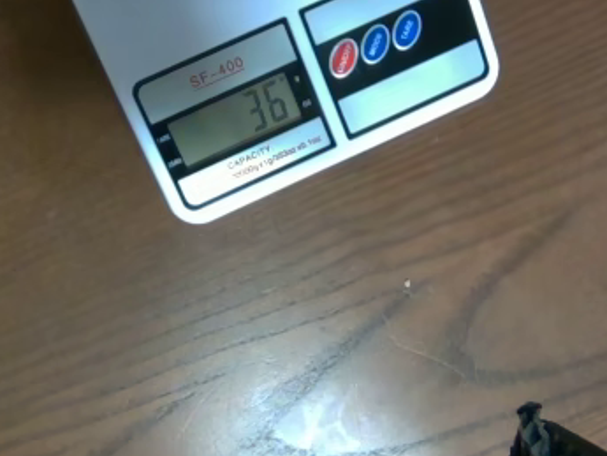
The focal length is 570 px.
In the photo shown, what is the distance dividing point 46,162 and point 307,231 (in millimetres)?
116

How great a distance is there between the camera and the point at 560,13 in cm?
27.2

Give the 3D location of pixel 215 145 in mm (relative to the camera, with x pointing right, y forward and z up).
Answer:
(-36, 230, 33)

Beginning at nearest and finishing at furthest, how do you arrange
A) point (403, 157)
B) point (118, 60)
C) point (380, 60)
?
point (118, 60)
point (380, 60)
point (403, 157)

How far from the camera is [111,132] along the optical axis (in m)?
0.239

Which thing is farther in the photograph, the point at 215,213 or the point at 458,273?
the point at 458,273

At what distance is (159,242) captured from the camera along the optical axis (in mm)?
244

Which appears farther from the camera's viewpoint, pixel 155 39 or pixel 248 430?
pixel 248 430

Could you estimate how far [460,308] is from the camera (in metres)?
0.269

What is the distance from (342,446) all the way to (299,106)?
15.3cm

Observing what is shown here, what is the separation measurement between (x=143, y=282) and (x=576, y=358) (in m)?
0.205

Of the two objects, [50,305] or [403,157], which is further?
[403,157]

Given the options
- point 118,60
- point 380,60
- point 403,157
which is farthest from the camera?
point 403,157

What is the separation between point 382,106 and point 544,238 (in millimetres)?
101

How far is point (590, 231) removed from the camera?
0.916ft

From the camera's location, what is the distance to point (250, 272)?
252mm

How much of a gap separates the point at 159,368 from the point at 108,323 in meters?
0.030

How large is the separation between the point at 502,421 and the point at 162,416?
0.158m

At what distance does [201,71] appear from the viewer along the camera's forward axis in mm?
224

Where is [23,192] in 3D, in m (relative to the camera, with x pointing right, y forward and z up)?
(-0.119, 0.233, 0.015)

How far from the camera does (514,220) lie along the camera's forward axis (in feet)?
0.893

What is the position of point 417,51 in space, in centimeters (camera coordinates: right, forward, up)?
(4.6, 24.4, 7.2)

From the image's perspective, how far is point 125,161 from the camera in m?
0.240
